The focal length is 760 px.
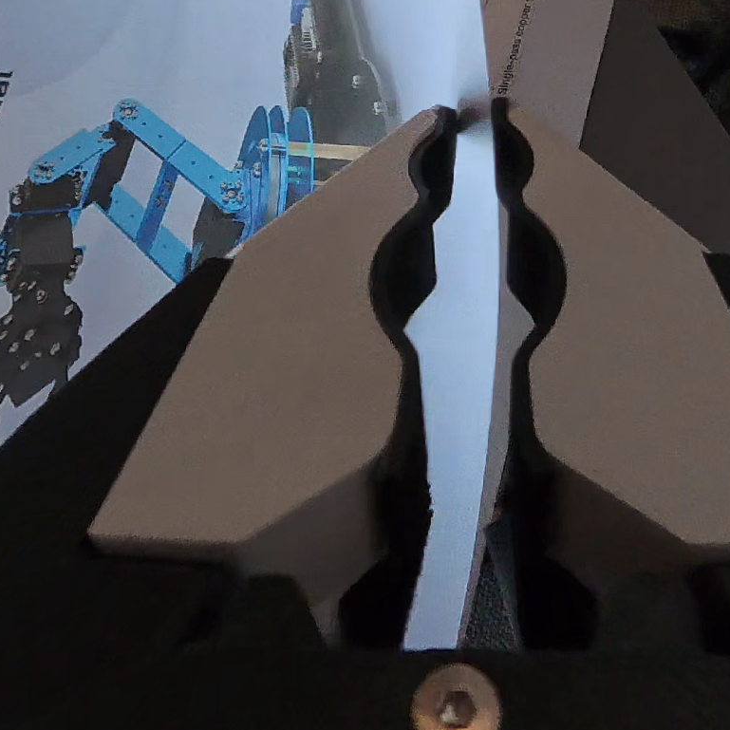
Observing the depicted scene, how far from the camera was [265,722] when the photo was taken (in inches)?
2.30

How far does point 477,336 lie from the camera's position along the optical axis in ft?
0.551

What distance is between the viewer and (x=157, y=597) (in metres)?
0.070

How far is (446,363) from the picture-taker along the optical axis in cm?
17.3

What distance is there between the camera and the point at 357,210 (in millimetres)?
104

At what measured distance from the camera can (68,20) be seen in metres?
0.265

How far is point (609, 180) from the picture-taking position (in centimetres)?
10.2

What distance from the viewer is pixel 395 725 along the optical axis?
0.188 ft
